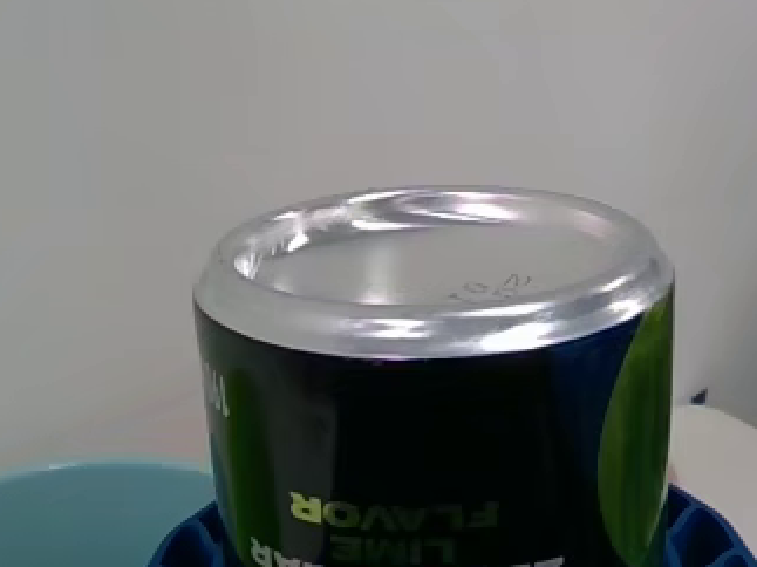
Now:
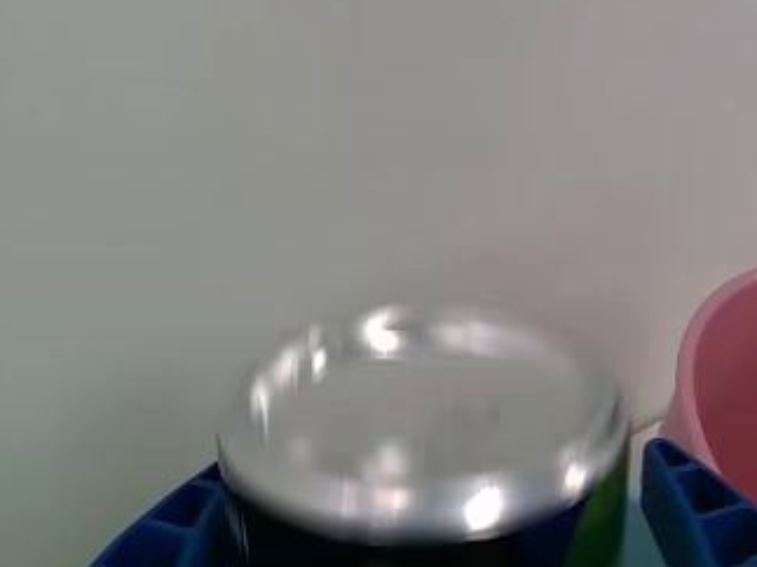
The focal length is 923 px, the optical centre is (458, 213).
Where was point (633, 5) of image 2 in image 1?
[294, 197]
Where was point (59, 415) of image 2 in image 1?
out of view
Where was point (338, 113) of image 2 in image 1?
[61, 271]
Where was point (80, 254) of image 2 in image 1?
out of view
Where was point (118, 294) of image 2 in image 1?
out of view
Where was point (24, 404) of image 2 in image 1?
out of view
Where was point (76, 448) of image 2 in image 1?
out of view
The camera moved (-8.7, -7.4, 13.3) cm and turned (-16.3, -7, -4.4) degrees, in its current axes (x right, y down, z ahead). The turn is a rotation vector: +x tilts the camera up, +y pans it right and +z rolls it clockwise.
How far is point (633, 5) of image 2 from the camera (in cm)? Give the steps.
Match in image 1: (294, 197)
Lens distortion: small
With the camera's turn undone = (294, 197) rotated by (16.3, 7, 4.4) degrees = (416, -81)
Shift in x = 416 − 633 = -217 px
Pixels from centre = 416 − 458 = -42 px
Depth = (focal length × move right − pixels from centre × move ahead) ÷ shift = (923 × (-8.7) − (-42) × 13.3) ÷ (-217) = (-8030.1 − (-558.6)) ÷ (-217) = -7471.5 ÷ (-217) = 34.4 cm
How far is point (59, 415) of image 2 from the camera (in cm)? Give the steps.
Match in image 1: out of view, so can't triangulate
Depth ≈ 28.8 cm
